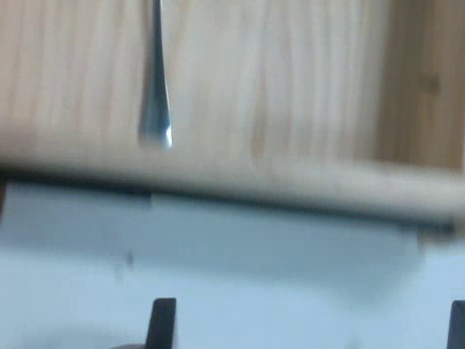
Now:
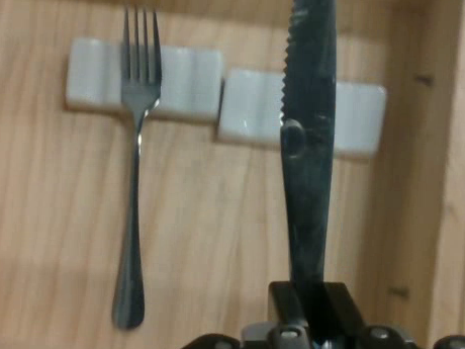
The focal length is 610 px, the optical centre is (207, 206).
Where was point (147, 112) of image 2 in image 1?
out of view
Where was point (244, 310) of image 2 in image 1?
[269, 131]
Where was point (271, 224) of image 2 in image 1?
[293, 49]
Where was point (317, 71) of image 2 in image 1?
out of view
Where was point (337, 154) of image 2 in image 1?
out of view
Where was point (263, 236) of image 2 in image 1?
[286, 61]
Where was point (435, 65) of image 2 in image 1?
out of view
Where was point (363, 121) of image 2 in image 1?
out of view
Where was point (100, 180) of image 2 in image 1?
[120, 10]
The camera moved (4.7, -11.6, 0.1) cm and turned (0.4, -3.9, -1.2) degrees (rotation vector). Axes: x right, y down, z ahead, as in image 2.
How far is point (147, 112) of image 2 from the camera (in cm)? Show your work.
Same point in image 1: out of view, so can't triangulate
Depth by eye ≈ 42.2 cm
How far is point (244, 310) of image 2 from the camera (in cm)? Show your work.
Same point in image 1: (269, 131)
Lens distortion: small
With the camera's turn undone = (269, 131) rotated by (-0.4, 3.9, 1.2) degrees = (313, 136)
Parallax in y = 136 − 310 = -174 px
Pixels from centre = 136 − 206 = -70 px
Depth = (focal length × move down − pixels from centre × move ahead) / parallax = (610 × (-11.6) − (-70) × 0.1) / (-174) = (-7076 − (-7)) / (-174) = -7069 / (-174) = 40.6 cm
